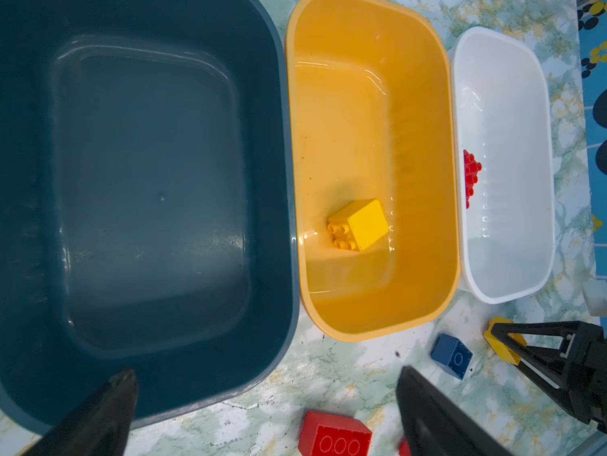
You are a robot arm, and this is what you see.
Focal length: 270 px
<question>depth of the square blue brick</question>
<answer>0.299 m, roughly.</answer>
<question>depth of the yellow lego seen at <357, 226></question>
<answer>0.239 m, roughly.</answer>
<question>Does the square blue brick measure wider than 0.022 m across? Return a boolean.</question>
<answer>true</answer>
